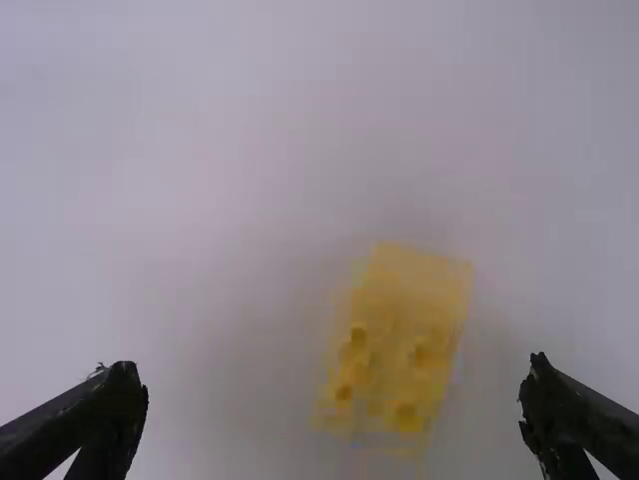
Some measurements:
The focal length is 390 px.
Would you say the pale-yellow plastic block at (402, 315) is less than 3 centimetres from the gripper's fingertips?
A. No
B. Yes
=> A
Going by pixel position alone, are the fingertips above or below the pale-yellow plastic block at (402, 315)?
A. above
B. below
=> B
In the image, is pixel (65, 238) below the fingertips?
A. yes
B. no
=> B
